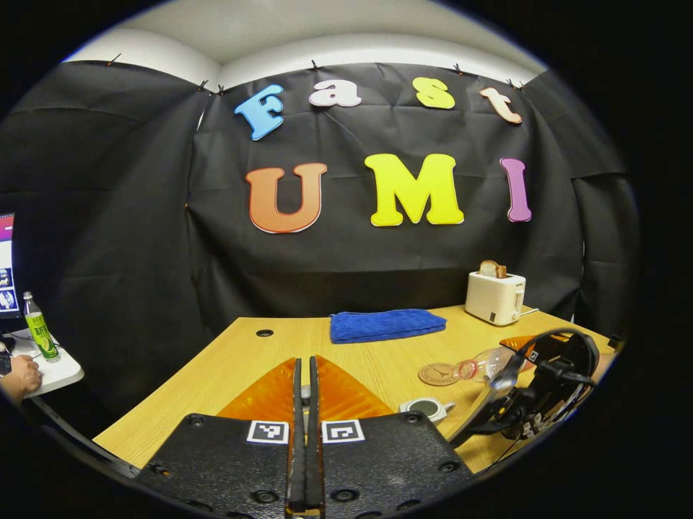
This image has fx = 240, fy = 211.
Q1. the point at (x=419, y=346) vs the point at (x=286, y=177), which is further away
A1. the point at (x=286, y=177)

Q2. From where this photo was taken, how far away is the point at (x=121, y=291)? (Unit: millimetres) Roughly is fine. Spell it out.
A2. four hundred forty-six millimetres

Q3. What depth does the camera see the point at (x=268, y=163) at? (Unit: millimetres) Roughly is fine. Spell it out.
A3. seven hundred ninety-one millimetres

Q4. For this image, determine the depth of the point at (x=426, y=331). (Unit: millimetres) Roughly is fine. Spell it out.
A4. five hundred ninety-eight millimetres

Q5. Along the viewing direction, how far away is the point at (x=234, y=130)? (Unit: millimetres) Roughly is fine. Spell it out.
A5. seven hundred eighty-nine millimetres

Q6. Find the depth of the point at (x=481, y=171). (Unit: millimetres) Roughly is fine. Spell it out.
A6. seven hundred forty-two millimetres

